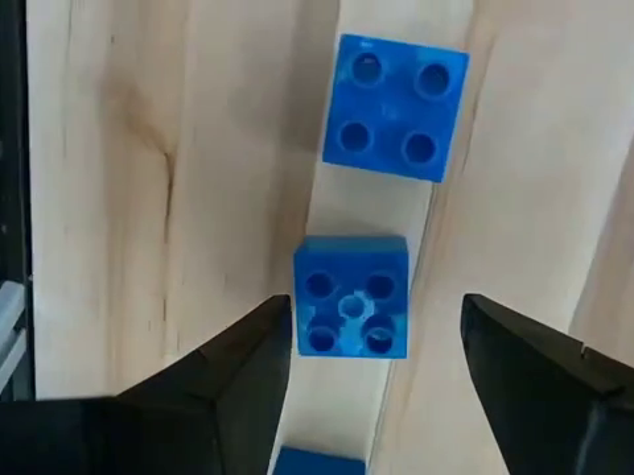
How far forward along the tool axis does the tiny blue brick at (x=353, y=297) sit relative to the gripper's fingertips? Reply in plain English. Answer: Ignoring sideways offset, the tiny blue brick at (x=353, y=297) is ahead of the fingertips along the gripper's axis by 0.3 inches.
